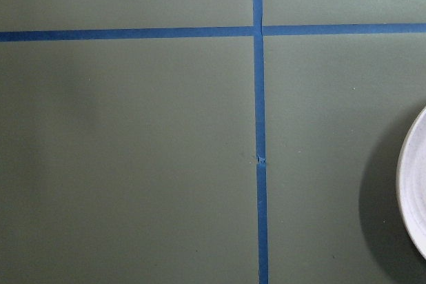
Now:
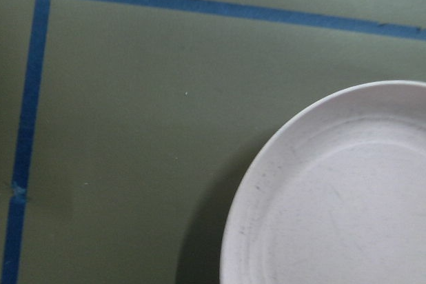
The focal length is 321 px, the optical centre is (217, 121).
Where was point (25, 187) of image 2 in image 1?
[264, 157]
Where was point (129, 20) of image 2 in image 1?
[313, 45]
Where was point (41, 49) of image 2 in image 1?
[261, 71]
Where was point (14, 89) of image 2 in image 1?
[249, 98]
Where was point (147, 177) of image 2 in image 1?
[336, 144]
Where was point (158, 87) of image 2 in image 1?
[336, 86]
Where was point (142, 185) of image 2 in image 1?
[333, 149]
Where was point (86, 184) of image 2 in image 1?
[299, 152]
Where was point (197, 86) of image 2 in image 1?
[361, 83]
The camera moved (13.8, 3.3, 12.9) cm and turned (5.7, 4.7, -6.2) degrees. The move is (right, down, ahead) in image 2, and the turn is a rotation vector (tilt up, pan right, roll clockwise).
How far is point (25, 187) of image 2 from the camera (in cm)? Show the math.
Match in image 1: (264, 157)
Lens distortion: small
With the camera's turn undone = (264, 157) rotated by (-5.7, -4.7, 6.2) degrees = (232, 193)
Shift in x = 232 − 25 = 207 px
Pixels from centre = 232 − 217 = 15 px
Depth = (focal length × move right − pixels from centre × move ahead) ÷ shift = (321 × 13.8 − 15 × 12.9) ÷ 207 = (4429.8 − 193.5) ÷ 207 = 4236.3 ÷ 207 = 20.5 cm
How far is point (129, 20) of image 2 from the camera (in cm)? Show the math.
Match in image 1: (313, 45)
Lens distortion: small
With the camera's turn undone = (313, 45) rotated by (-5.7, -4.7, 6.2) degrees = (289, 88)
Shift in x = 289 − 129 = 160 px
Pixels from centre = 289 − 217 = 72 px
Depth = (focal length × move right − pixels from centre × move ahead) ÷ shift = (321 × 13.8 − 72 × 12.9) ÷ 160 = (4429.8 − 928.8) ÷ 160 = 3501 ÷ 160 = 21.9 cm
